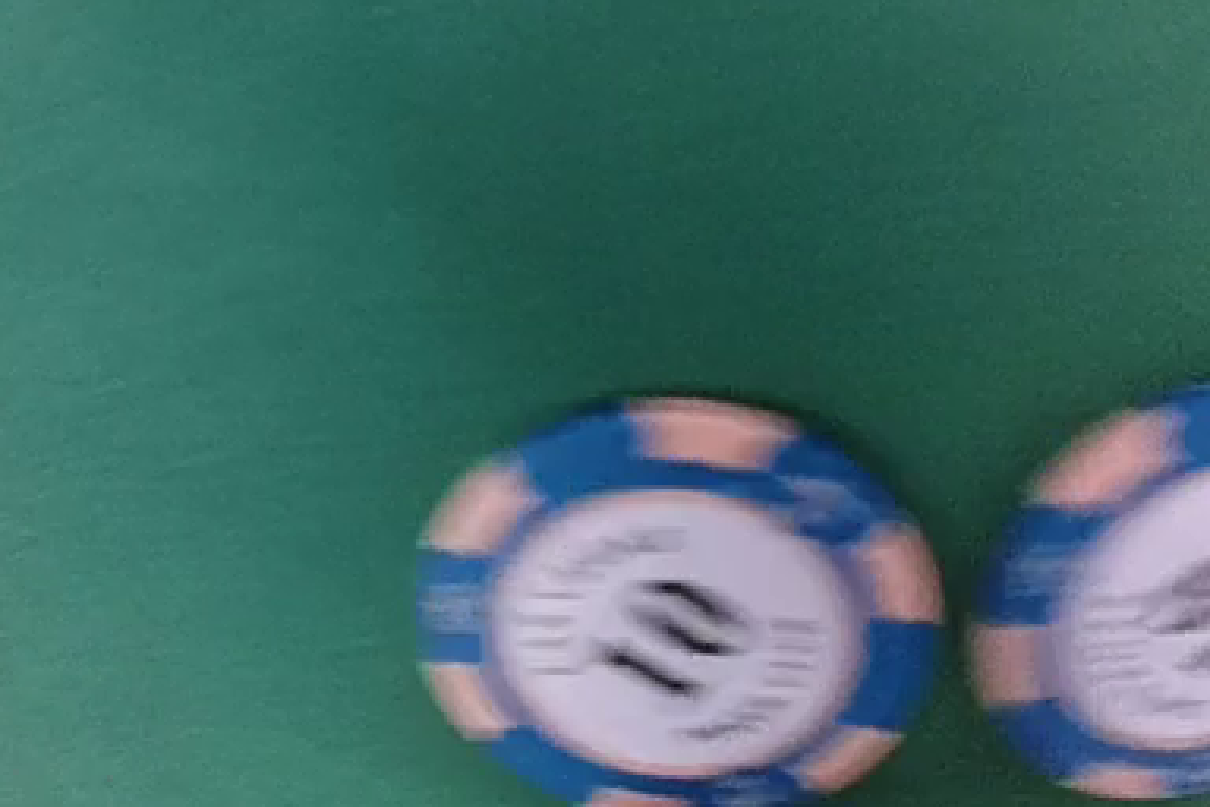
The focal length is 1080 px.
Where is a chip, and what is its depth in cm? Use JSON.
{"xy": [685, 606], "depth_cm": 8.1}
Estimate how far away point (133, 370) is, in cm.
8.3
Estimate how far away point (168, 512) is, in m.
0.087
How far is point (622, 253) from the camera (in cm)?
7.5
